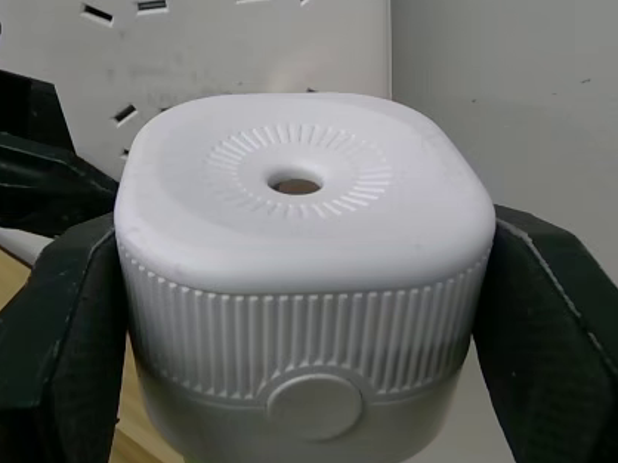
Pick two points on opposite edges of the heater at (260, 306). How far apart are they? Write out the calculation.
True span: about 4.9 cm
Edge pixels: (129, 306), (475, 306)
Span in the image = 475 - 129 = 346 px
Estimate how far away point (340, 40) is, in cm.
13.3
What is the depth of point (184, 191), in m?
0.085
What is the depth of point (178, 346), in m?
0.078
